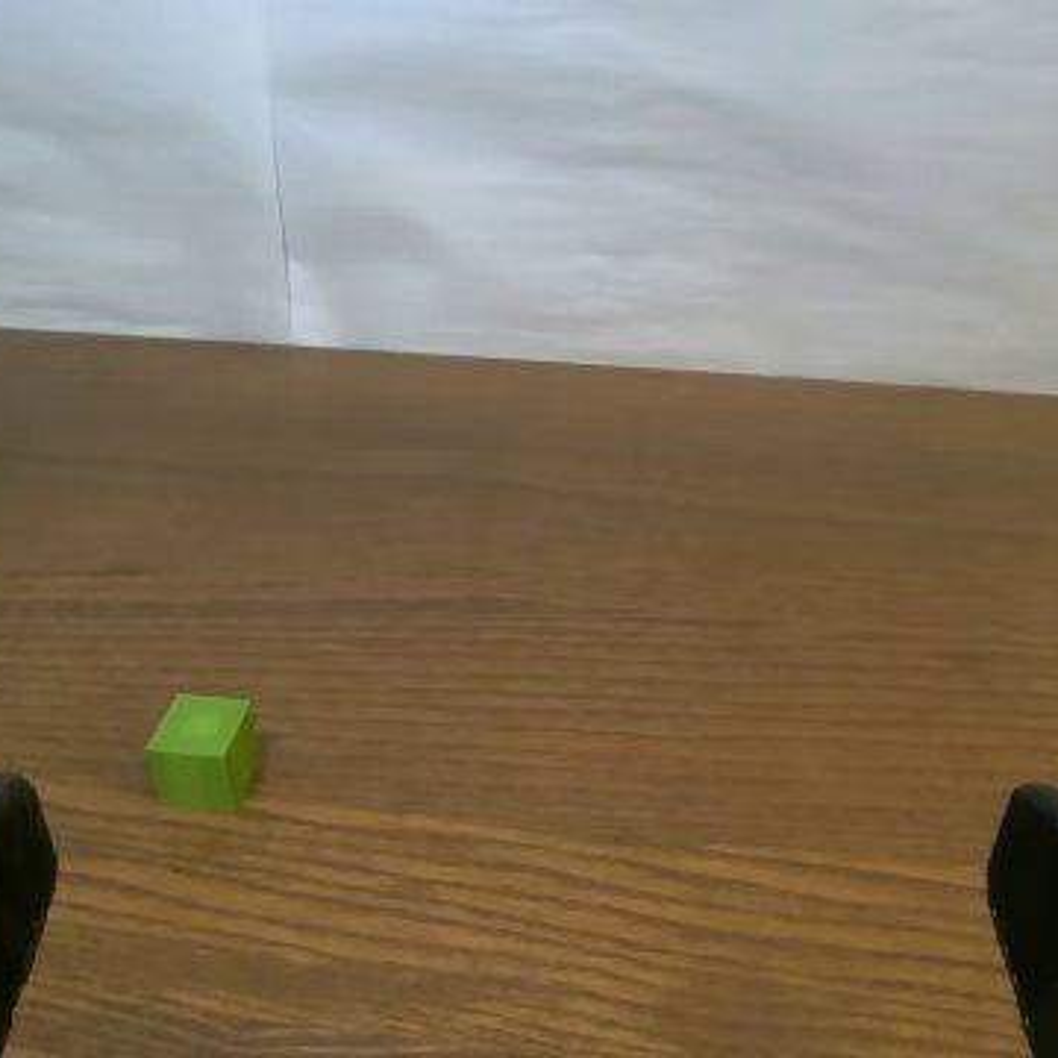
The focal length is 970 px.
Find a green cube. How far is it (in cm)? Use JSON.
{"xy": [204, 747], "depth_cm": 30.8}
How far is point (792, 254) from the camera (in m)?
0.59
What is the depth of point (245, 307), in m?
0.65
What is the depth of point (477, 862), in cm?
30.1
